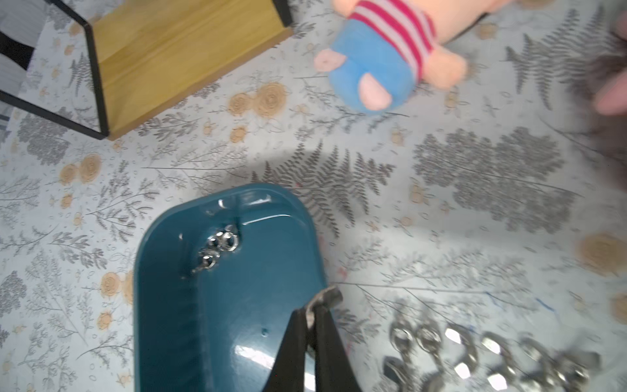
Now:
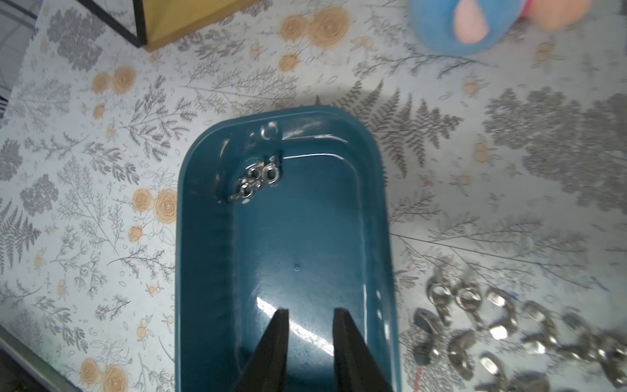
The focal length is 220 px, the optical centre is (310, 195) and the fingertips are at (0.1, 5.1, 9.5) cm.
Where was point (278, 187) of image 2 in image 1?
[239, 253]
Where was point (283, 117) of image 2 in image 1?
[230, 195]
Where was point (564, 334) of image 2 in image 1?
[524, 362]
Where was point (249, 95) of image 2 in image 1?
[205, 168]
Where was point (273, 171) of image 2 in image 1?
[232, 238]
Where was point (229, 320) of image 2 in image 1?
out of view
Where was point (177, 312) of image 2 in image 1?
out of view
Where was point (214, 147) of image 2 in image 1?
[169, 229]
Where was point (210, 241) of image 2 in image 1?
[174, 320]
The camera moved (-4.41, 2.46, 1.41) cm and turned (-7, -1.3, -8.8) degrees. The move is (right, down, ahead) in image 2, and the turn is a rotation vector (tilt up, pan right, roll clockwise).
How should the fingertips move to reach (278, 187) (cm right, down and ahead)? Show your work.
In image 1: (239, 253)
Lens distortion: small
Without the rotation = (239, 253) rotated by (7, 1.3, 8.8) degrees = (240, 214)
Disparity in x = 240 - 278 = -38 px
Pixels from centre = 240 - 310 = -70 px
Depth = (focal length * move right - pixels from centre * move ahead) / disparity = (220 * (-4.41) - (-70) * 1.41) / (-38) = (-970.2 - (-98.7)) / (-38) = -871.5 / (-38) = 22.9 cm
Right of the camera = (x - centre x) * depth / focal length = (278 - 310) * 22.9 / 220 = -3.3 cm
Down from the camera = (y - centre y) * depth / focal length = (187 - 195) * 22.9 / 220 = -0.8 cm
Offset = (right, down, depth) - fingertips = (-3.3, -0.8, 22.9) - (0.1, 5.1, 9.5) = (-3.4, -5.9, 13.4) cm
If I closed now, would that point be between the fingertips? no
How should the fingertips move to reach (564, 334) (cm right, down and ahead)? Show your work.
In image 1: (524, 362)
Lens distortion: small
Without the rotation = (524, 362) rotated by (7, 1.3, 8.8) degrees = (490, 354)
Disparity in x = 490 - 564 = -74 px
Pixels from centre = 490 - 310 = 180 px
Depth = (focal length * move right - pixels from centre * move ahead) / disparity = (220 * (-4.41) - 180 * 1.41) / (-74) = (-970.2 - 253.8) / (-74) = -1224 / (-74) = 16.5 cm
Right of the camera ≈ 19.1 cm
Down from the camera ≈ 9.7 cm
Offset = (right, down, depth) - fingertips = (19.1, 9.7, 16.5) - (0.1, 5.1, 9.5) = (19.0, 4.6, 7.0) cm
If I closed now, would that point be between the fingertips? no
